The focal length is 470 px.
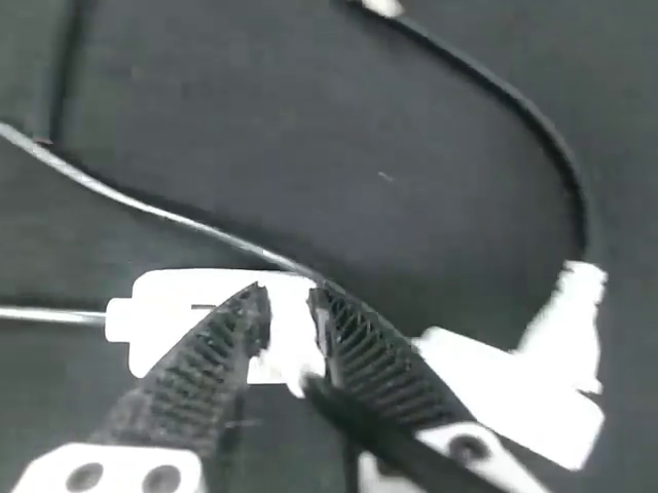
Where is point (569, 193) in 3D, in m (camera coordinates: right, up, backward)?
(0.079, 0.015, -0.151)

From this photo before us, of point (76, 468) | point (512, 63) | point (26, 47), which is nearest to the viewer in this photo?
point (76, 468)

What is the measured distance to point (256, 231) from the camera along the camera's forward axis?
0.137 m

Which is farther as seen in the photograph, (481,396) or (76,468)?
(481,396)

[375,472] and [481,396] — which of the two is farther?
[481,396]

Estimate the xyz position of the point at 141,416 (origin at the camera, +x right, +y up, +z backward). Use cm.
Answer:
(-3.3, -3.2, -8.5)

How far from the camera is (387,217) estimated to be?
14.2 centimetres

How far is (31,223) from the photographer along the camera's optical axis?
12.8 centimetres

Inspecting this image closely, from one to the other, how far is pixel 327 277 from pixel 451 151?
0.054m

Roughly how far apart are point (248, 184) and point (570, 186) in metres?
0.102

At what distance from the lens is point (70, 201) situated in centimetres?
12.8

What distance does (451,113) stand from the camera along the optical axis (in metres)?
0.141

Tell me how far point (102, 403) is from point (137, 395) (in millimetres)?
59

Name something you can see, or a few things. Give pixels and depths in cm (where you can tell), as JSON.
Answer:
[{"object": "curving black cord", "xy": [544, 130]}, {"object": "white socket block", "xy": [184, 318], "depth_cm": 13.3}]

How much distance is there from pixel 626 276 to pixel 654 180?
3.3 centimetres

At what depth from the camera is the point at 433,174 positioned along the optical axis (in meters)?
0.143

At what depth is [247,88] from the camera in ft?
0.431

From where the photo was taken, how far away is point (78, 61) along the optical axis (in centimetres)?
12.4
